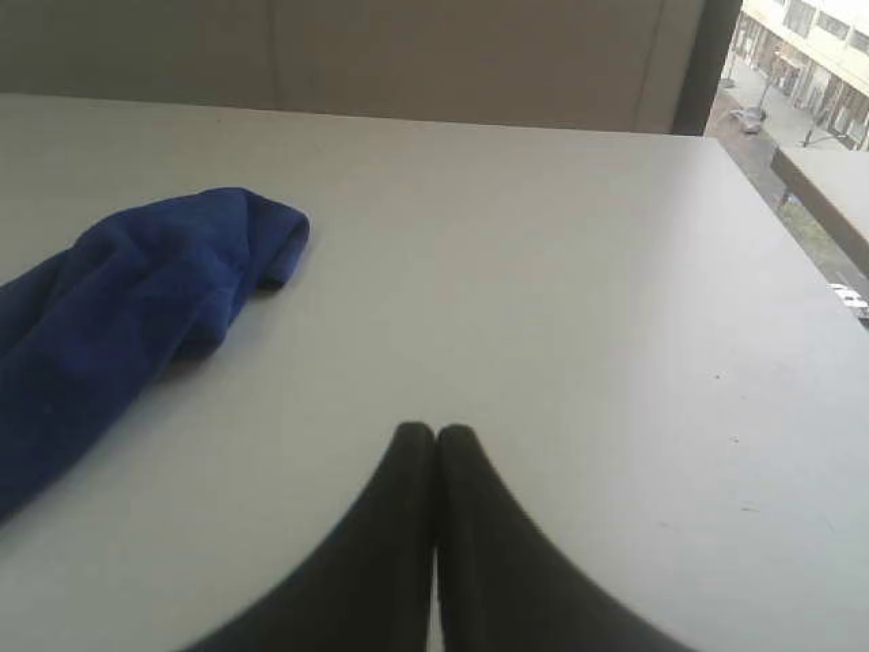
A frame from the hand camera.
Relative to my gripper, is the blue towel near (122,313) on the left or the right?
left

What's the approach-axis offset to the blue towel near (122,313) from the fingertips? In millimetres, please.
208

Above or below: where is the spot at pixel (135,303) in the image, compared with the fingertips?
above

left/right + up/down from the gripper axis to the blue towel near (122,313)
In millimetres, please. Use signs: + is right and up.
[-149, -52]

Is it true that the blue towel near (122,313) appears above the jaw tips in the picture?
yes

